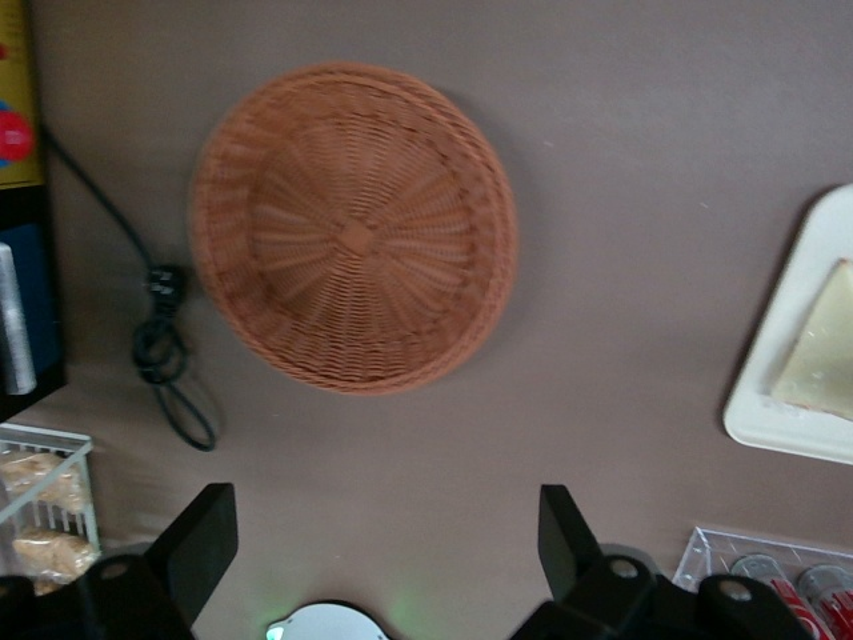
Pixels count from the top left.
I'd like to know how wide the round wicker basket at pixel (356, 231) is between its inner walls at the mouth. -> 27 centimeters
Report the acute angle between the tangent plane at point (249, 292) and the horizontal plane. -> 54°
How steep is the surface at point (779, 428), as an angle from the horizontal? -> 2°
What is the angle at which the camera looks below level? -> 68°
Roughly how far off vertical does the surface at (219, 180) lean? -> 35°
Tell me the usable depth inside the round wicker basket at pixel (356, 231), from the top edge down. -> 4 centimeters
